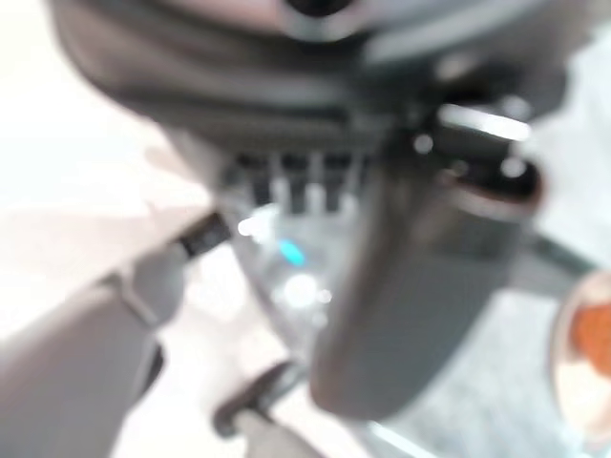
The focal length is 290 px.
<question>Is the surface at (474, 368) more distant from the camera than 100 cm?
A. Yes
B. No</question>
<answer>B</answer>
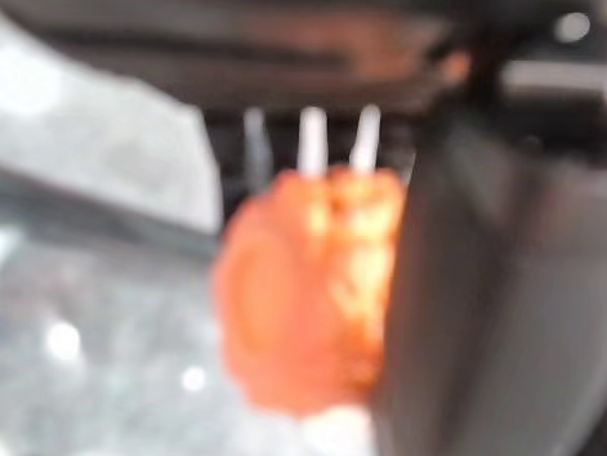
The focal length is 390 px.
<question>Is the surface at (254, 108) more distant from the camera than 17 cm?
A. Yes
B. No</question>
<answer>B</answer>
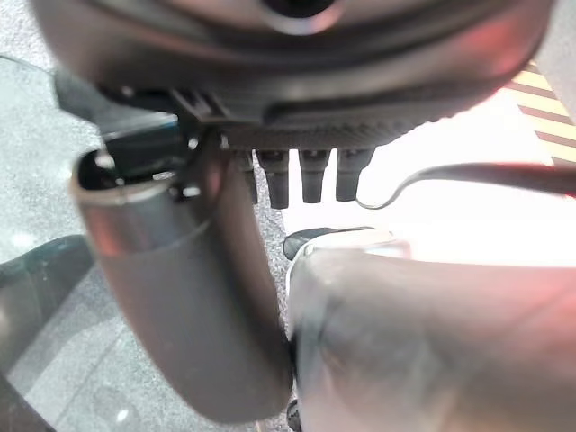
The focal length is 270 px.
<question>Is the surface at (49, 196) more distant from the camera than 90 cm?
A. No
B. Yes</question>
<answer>A</answer>
